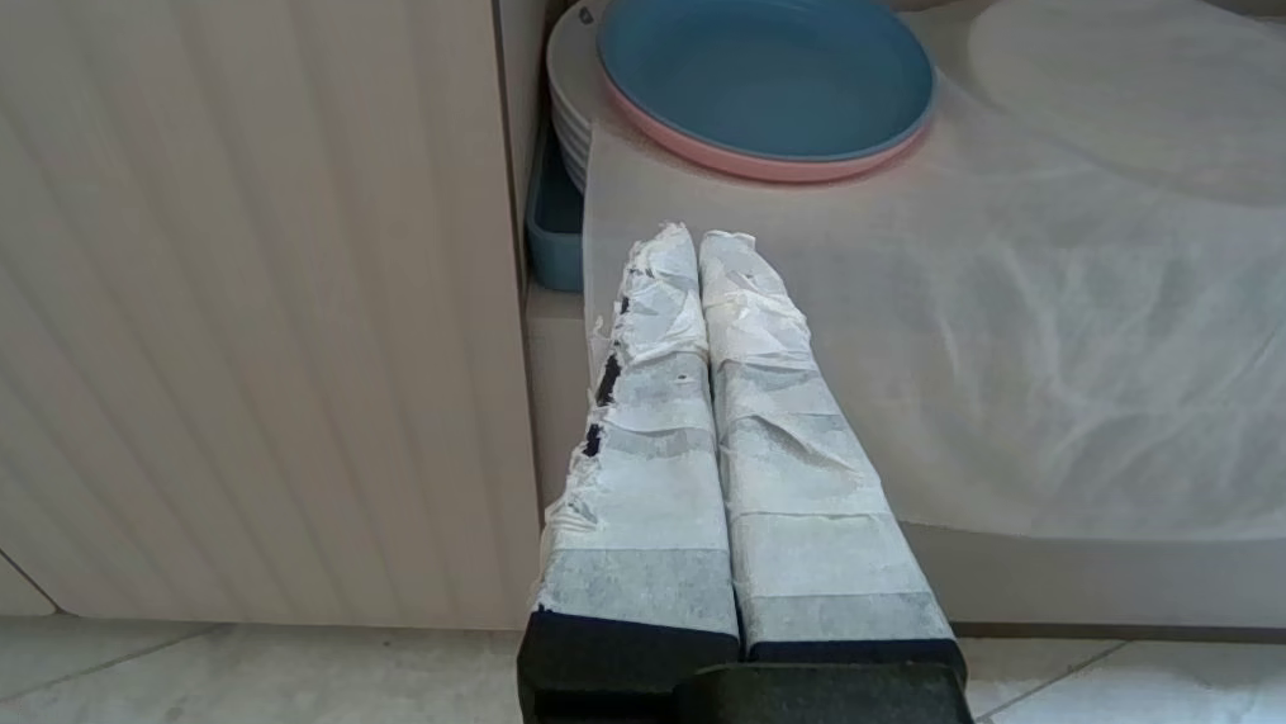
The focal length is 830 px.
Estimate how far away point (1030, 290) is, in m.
0.44
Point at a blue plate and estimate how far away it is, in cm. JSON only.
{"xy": [758, 56], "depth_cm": 51.3}
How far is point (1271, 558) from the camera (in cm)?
62.5
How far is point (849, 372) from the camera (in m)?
0.47
